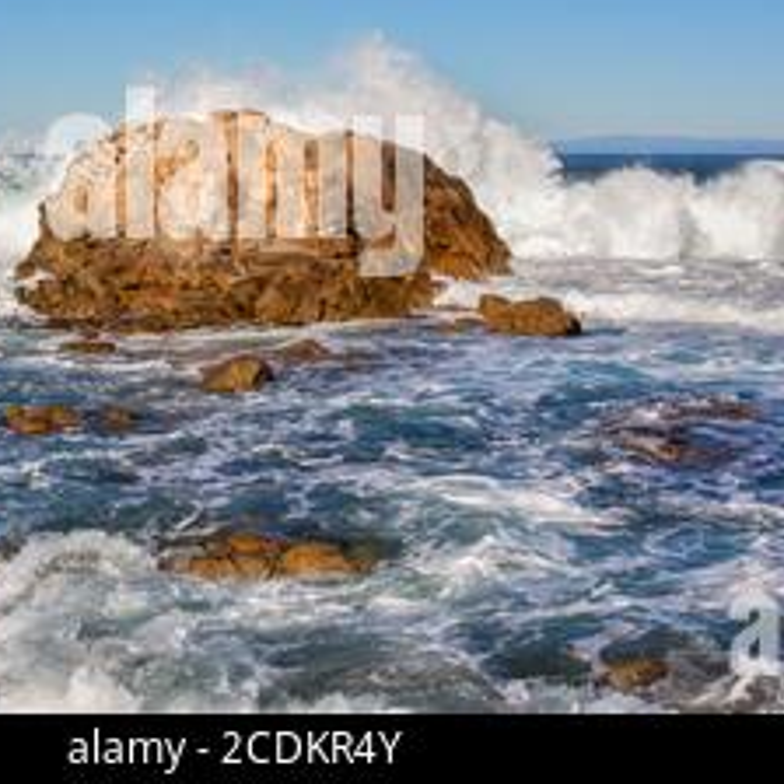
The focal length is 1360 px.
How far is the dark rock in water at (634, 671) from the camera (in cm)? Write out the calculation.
Endpoints: (600, 677), (669, 667)
Actual size ~ 31.5 cm
Apparent size = sqrt((669 - 600)**2 + (677 - 667)**2) = 70 px
Depth = focal length * actual size / apparent size = 1360 * 31.5 / 70 = 612.0 cm
